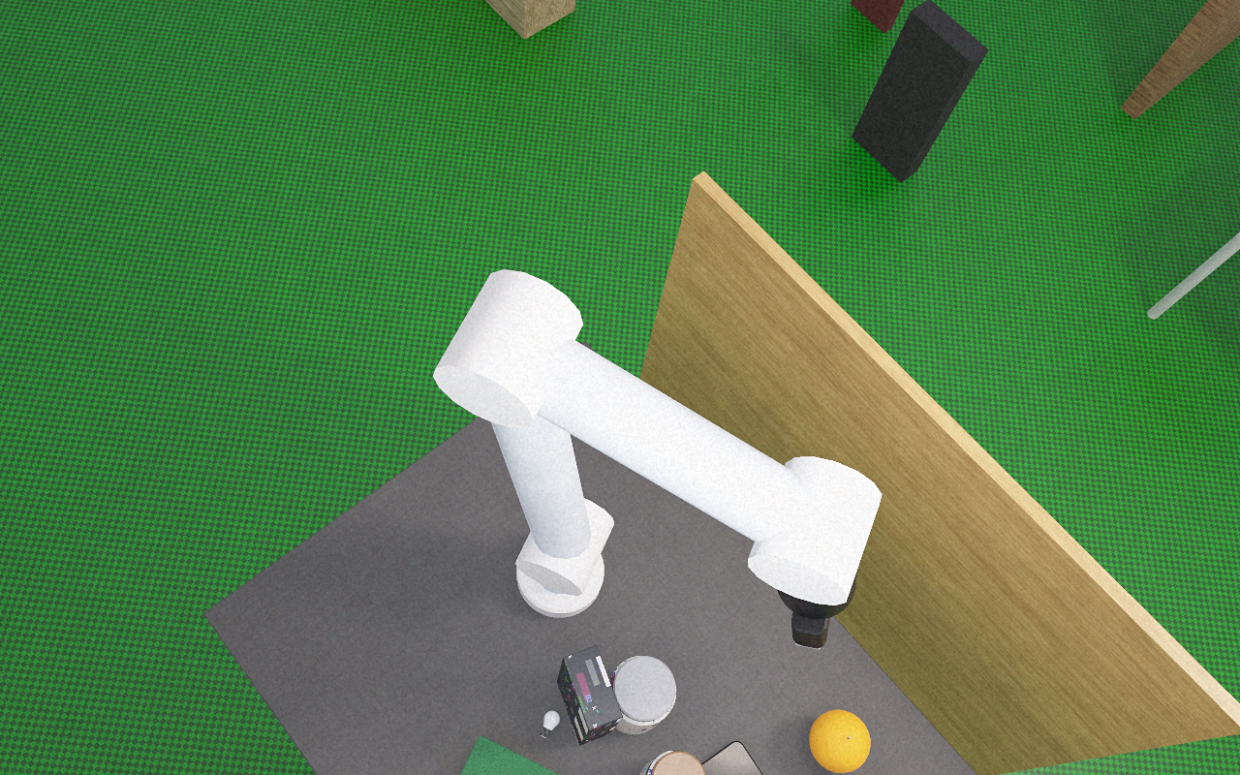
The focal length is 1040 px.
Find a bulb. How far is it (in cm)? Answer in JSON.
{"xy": [549, 724], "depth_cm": 128.1}
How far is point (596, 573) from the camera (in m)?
1.345
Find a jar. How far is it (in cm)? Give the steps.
Location: (642, 693)
Edges: (639, 655), (648, 730)
Size in the image = √((648 - 639)² + (730 - 655)²) = 76 px
Real size ≈ 8.6 cm
Depth = focal length · real size / size in the image = 1040 · 8.6 / 76 = 117.7 cm
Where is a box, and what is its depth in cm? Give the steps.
Location: (588, 696)
Edges: (572, 653), (602, 735)
Size in the image = √((602 - 572)² + (735 - 653)²) = 87 px
Real size ≈ 9.7 cm
Depth = focal length · real size / size in the image = 1040 · 9.7 / 87 = 116.0 cm
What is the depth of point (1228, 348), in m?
2.625
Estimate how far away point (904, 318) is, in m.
2.570
